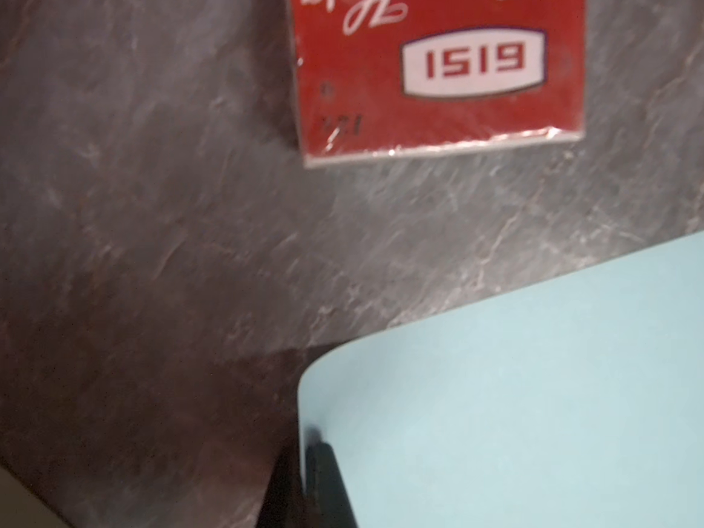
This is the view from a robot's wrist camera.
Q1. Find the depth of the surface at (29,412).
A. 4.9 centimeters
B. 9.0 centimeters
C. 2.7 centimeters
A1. B

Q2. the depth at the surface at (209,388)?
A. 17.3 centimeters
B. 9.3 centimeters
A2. B

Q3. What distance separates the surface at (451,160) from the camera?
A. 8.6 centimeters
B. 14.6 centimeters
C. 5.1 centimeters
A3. A

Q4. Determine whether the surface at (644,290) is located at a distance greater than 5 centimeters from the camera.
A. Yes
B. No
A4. A

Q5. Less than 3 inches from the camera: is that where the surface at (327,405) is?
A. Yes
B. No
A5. B

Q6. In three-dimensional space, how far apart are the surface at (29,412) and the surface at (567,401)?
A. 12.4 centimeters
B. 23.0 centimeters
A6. A

